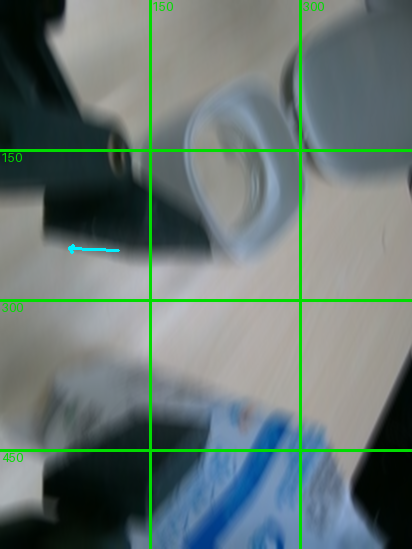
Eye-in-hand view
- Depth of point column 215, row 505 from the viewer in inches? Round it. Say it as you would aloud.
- four inches
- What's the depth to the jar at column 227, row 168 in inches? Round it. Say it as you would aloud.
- twelve inches
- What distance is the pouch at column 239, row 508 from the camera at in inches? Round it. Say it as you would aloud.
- four inches
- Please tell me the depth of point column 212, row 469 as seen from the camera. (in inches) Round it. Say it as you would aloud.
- five inches
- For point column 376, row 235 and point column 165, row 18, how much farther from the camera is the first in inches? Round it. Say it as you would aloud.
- nine inches
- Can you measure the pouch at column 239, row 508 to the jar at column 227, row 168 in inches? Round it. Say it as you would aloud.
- ten inches
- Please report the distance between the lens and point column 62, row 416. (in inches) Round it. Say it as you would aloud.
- seven inches
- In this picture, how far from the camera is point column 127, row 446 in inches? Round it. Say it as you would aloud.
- three inches
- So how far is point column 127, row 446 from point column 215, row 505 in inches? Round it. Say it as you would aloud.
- two inches
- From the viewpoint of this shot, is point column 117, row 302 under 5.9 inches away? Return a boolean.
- false
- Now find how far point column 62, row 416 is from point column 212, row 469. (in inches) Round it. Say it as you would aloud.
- three inches
